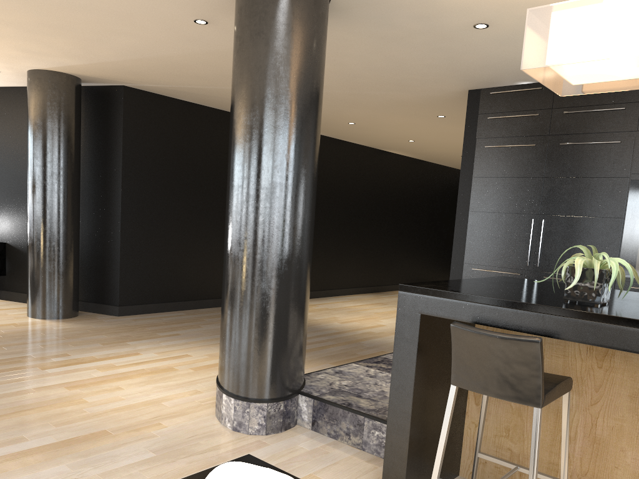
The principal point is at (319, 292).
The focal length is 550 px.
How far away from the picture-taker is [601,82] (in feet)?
8.82

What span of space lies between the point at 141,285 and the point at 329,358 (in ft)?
9.49

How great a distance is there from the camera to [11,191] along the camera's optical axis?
710 cm

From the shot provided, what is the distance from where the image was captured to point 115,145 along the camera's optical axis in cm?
652

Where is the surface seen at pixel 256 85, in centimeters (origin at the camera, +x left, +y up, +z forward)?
(36, 118, 315)

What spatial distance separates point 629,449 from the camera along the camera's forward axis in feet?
8.06

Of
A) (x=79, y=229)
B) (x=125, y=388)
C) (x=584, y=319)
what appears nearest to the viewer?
(x=584, y=319)

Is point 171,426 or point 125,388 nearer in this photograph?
point 171,426

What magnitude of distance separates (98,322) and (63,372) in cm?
203

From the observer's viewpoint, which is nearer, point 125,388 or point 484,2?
point 484,2

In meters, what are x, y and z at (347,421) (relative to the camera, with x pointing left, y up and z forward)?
(-0.17, -0.78, 3.32)

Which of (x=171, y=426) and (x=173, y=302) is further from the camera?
(x=173, y=302)

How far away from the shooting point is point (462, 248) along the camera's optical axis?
18.6 feet

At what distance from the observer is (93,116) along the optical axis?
21.6 ft

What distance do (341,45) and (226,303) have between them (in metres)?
2.39

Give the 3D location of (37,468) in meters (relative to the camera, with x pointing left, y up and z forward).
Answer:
(1.42, -0.89, 2.77)

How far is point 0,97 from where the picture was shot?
700 centimetres

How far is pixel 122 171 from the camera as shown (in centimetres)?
654

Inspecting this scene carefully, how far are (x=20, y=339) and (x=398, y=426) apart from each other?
4.25m

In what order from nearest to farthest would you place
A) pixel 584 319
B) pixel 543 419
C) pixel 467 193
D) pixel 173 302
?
pixel 584 319, pixel 543 419, pixel 467 193, pixel 173 302

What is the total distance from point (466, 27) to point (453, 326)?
8.56ft

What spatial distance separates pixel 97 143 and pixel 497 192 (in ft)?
15.2

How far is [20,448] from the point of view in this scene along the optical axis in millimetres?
2975
